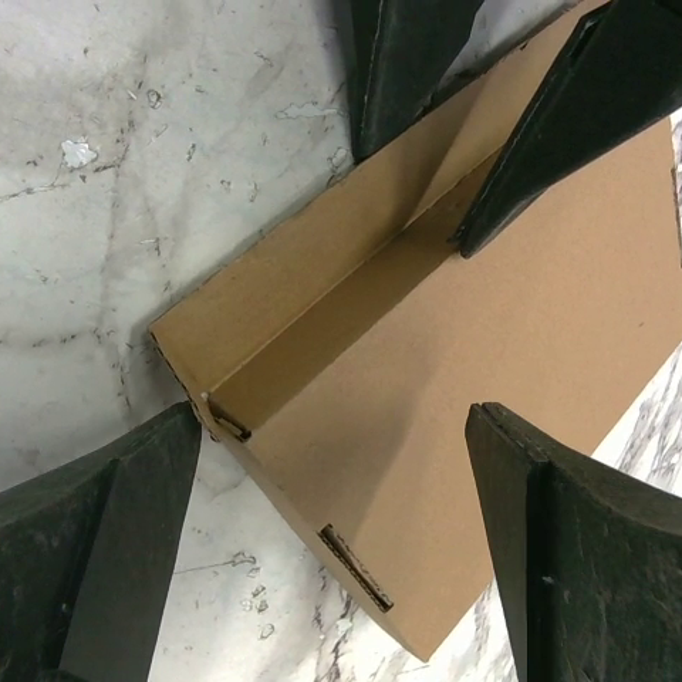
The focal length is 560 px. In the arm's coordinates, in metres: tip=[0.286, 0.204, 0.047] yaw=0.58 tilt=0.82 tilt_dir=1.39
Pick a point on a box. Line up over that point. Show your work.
Box: at (336, 354)
Where the gripper would land: (333, 412)
Gap right in the picture ~ 0.001 m
Gap up in the picture ~ 0.016 m
Picture right, in the arm's axes = (cos(yaw), sin(yaw)) = (cos(0.58), sin(0.58)) = (0.836, 0.548)
Picture up, in the arm's axes = (-sin(yaw), cos(yaw)) = (-0.548, 0.836)
Move = gap right * picture right + gap up * picture up = 0.001 * (0.836, 0.548) + 0.016 * (-0.548, 0.836) = (-0.008, 0.014) m
Target = tip + move = (0.286, 0.204) + (-0.008, 0.014) = (0.278, 0.218) m
Distance to move = sqrt((-0.008)**2 + 0.014**2) = 0.016 m
Already lined up (within 0.02 m)? 0.016 < 0.02, so yes
